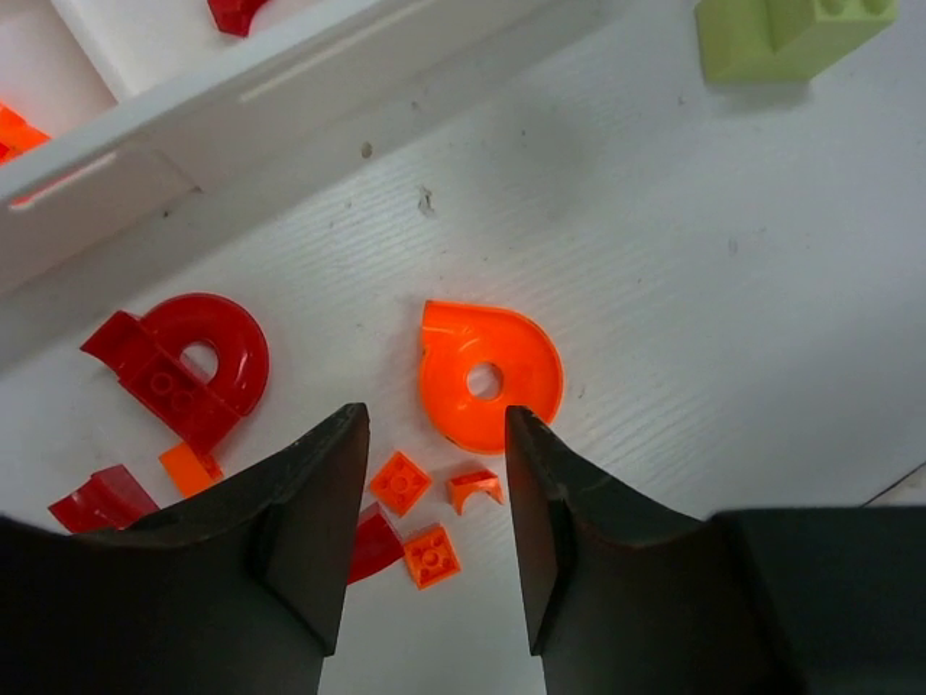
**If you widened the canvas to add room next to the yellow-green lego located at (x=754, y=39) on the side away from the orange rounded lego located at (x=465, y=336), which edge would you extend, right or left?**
right

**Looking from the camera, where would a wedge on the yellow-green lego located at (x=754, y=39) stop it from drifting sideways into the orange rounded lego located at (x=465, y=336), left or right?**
left

